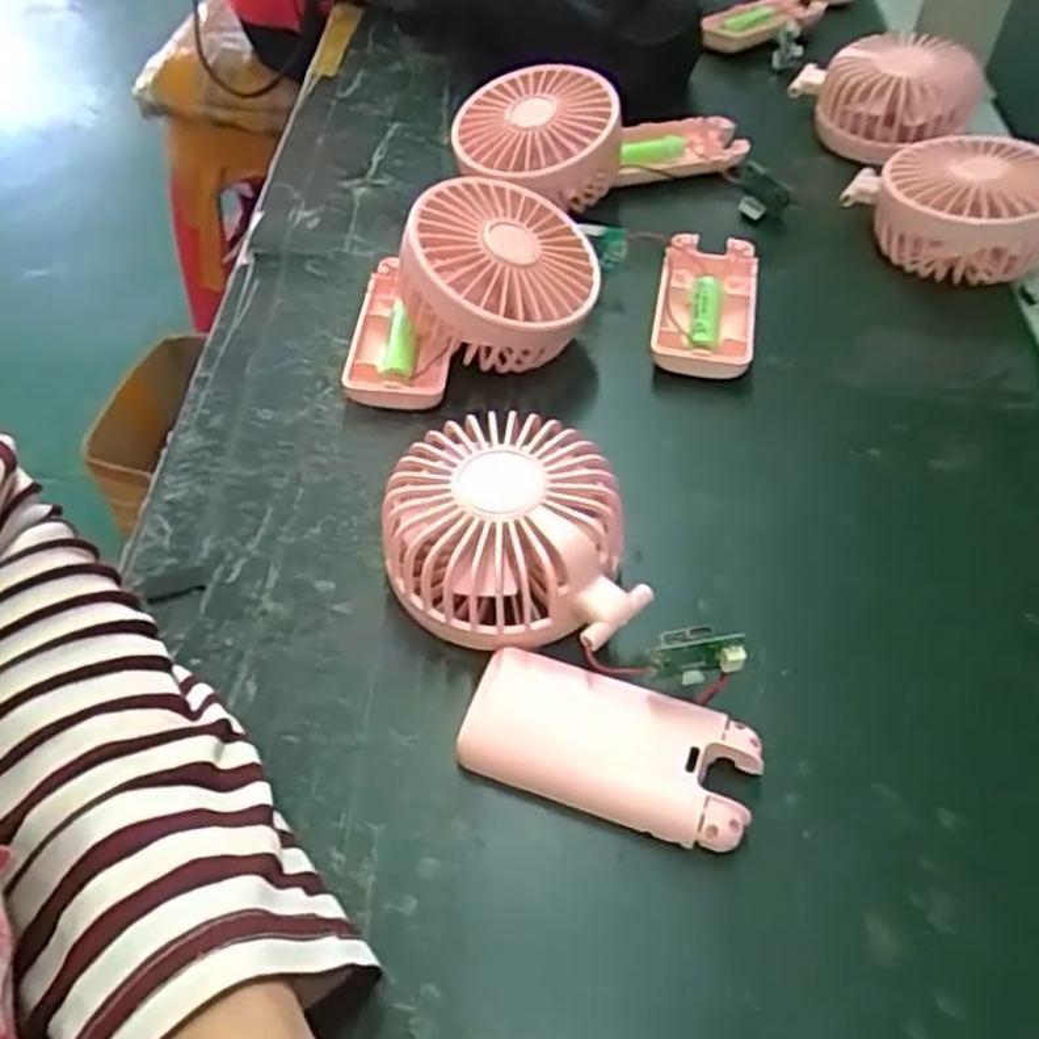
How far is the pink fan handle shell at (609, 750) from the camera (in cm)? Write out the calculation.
Edges: (460, 725), (751, 823)
Physical span ≈ 10.1 cm
Span in pixels = √((751 - 460)² + (823 - 725)²) = 307 px
Focal length ≈ 900 px
Depth = focal length · physical span / span in pixels = 900 · 10.1 / 307 = 29.6 cm
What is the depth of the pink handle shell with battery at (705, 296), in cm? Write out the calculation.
Edges: (698, 235), (699, 378)
Physical span ≈ 7.0 cm
Span in pixels = √((699 - 698)² + (378 - 235)²) = 143 px
Depth = focal length · physical span / span in pixels = 900 · 7.0 / 143 = 44.1 cm
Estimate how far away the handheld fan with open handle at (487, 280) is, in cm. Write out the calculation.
Edges: (366, 289), (600, 289)
Physical span ≈ 10.8 cm
Span in pixels = 600 - 366 = 234 px
Depth = focal length · physical span / span in pixels = 900 · 10.8 / 234 = 41.5 cm
